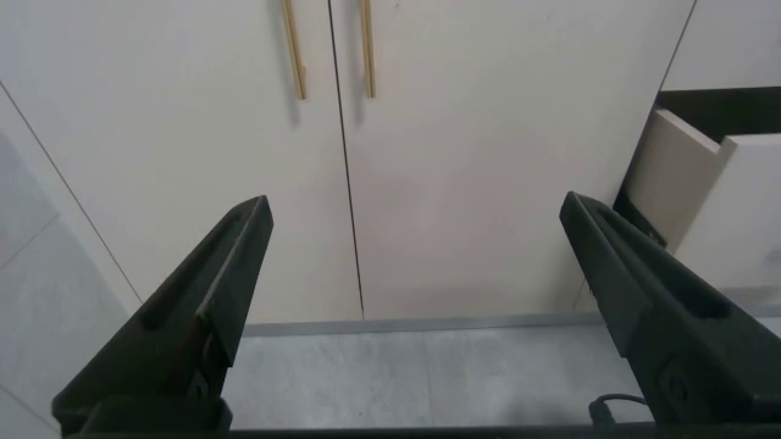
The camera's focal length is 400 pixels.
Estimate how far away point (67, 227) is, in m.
0.568
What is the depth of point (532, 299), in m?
0.741
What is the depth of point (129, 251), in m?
0.608
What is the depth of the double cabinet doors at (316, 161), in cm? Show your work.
Real size ≈ 78.1 cm
Opposite edges: (53, 161), (629, 161)
Apparent size = 629 - 53 = 576 px
Depth = focal length * real size / apparent size = 400 * 78.1 / 576 = 54.2 cm
